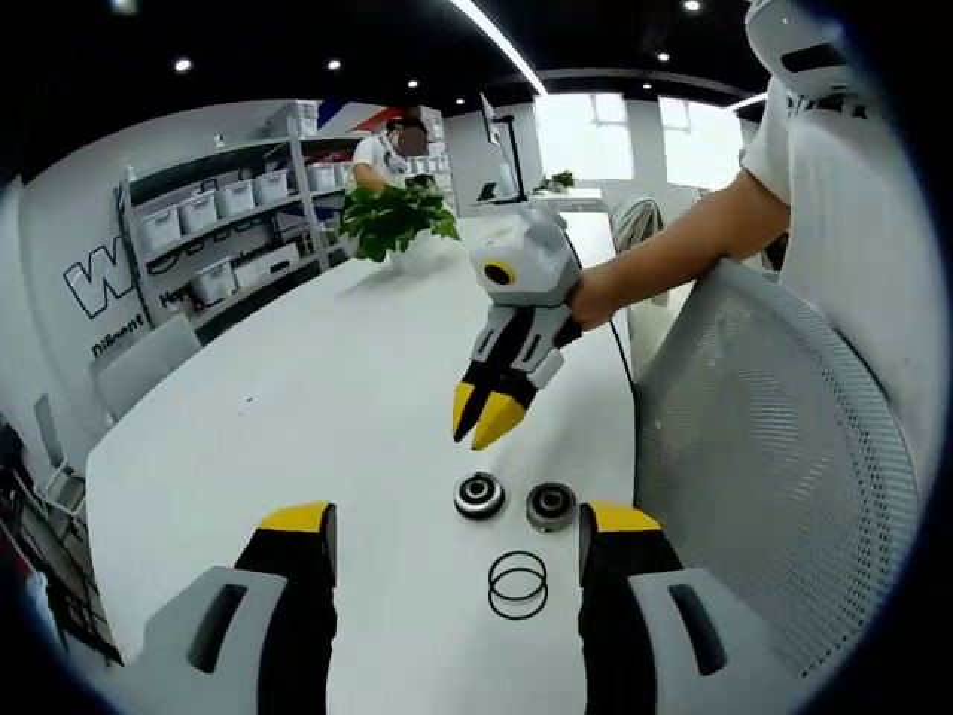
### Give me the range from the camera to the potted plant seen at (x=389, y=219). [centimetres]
82.7 cm

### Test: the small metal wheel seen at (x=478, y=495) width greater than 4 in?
no

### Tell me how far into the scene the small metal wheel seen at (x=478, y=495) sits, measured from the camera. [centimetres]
24.9 cm

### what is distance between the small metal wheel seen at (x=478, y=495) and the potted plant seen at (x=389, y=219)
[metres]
0.821 m

